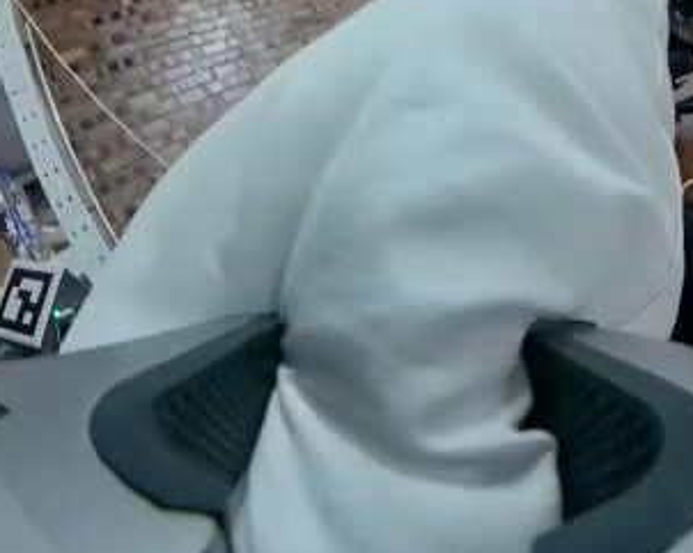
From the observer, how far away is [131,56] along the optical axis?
1.09 meters

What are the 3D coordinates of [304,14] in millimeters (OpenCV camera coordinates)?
(-261, -1296, 1427)

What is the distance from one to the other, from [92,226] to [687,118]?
103.85 inches

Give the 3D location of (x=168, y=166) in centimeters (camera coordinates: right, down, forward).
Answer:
(-66.2, -36.2, 118.1)

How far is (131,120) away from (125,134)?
0.06 m

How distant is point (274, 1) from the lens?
1.35 m

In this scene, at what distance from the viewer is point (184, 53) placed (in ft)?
3.88

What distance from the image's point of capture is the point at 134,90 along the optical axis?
3.623 feet

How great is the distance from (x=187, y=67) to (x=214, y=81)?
5.07 inches

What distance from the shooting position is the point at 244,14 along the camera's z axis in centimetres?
128.7

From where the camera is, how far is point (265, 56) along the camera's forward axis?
133.8 centimetres

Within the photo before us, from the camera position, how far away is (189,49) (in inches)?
46.77

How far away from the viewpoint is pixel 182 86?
1.19 metres

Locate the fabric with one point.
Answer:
(460, 214)
